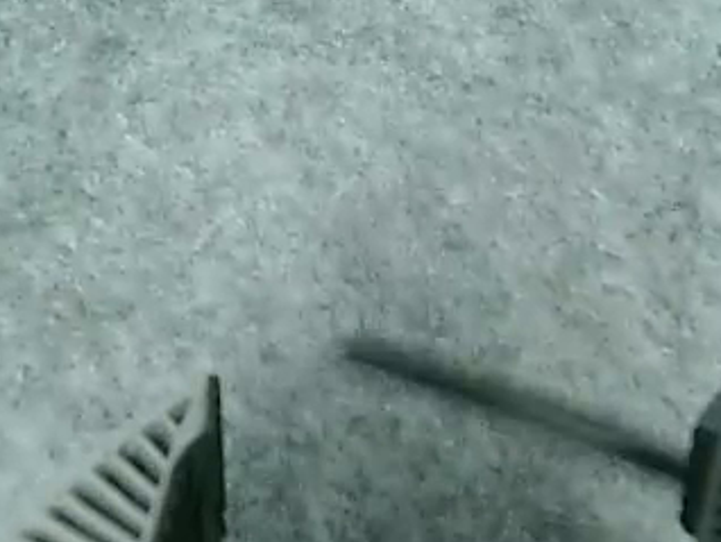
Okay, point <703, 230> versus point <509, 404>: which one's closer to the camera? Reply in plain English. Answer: Point <509, 404> is closer to the camera.
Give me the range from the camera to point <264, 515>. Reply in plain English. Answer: I'd say 0.171m.
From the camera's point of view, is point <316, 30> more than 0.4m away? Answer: no
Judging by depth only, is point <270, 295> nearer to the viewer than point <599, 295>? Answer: yes
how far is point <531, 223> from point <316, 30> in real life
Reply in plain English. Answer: Looks like 0.060m.
